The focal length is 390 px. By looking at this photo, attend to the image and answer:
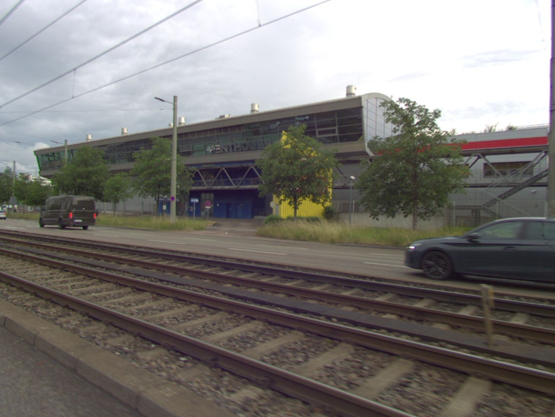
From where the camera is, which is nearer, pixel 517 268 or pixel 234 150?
pixel 517 268

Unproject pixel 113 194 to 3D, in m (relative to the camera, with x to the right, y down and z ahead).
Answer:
(-19.18, -1.55, 45.11)

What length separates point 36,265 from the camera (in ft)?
32.8

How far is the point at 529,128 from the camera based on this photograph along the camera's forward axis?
42.9 meters

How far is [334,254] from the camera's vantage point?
562 inches

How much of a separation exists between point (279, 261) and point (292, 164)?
15.3 meters

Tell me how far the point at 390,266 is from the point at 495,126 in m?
42.2

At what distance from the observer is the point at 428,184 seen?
21.6 m

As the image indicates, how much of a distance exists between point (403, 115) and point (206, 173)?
46178mm

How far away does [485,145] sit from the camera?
45.1 m

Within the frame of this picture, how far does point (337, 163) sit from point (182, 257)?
677 inches

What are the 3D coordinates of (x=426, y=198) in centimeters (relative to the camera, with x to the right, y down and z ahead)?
(903, -58, 2460)

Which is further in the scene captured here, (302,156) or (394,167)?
(302,156)

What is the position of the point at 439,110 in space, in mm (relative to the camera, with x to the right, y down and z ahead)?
(9200, -5428, 22975)

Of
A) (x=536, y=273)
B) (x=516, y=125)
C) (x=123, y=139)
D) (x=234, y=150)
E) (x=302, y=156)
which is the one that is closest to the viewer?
(x=536, y=273)

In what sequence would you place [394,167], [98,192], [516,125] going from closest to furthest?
[394,167] → [516,125] → [98,192]

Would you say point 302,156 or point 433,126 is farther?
point 302,156

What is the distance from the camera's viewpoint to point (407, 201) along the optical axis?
23137 mm

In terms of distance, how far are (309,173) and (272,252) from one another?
1235cm

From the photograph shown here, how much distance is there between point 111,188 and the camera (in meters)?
44.3

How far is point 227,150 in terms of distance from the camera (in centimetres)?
6128

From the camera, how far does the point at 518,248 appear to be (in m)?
8.17

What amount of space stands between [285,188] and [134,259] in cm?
1523
